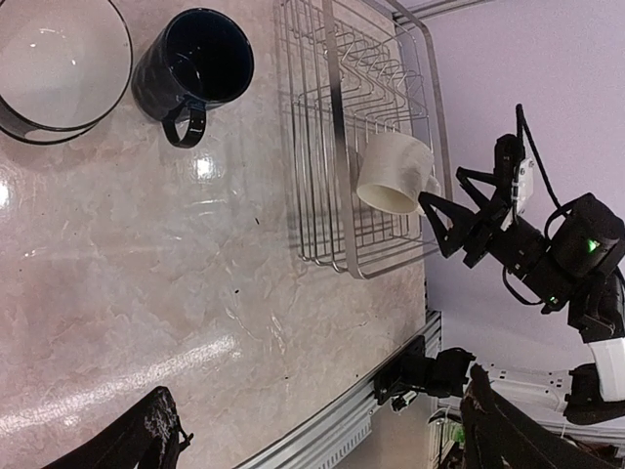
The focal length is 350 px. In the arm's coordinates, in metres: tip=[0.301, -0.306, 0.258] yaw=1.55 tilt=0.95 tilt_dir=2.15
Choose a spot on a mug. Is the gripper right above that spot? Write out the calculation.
Mug: at (196, 68)
Spot straight below the gripper: (101, 303)
Error right in the picture ≈ 0.084 m
Error up in the picture ≈ 0.231 m
Picture right, in the arm's axes = (cos(yaw), sin(yaw)) = (cos(1.55), sin(1.55)) = (0.021, 1.000)
Picture up, in the arm's axes = (-sin(yaw), cos(yaw)) = (-1.000, 0.021)
Move = error right × picture right + error up × picture up = 0.084 × (0.021, 1.000) + 0.231 × (-1.000, 0.021) = (-0.229, 0.089) m
New position = tip + move = (0.301, -0.306) + (-0.229, 0.089) = (0.072, -0.217) m
Length of the move = √((-0.229)² + 0.089²) = 0.246 m
Lined up (within 0.02 m)? 0.246 ≥ 0.02, so no
